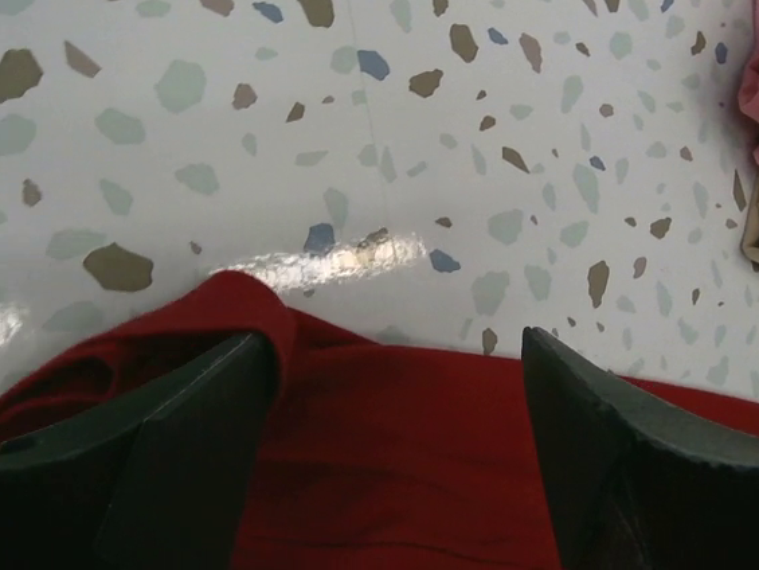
From where this photo was taken, how far away is the crimson cloth seen at column 396, row 463? Answer: Approx. 20 centimetres.
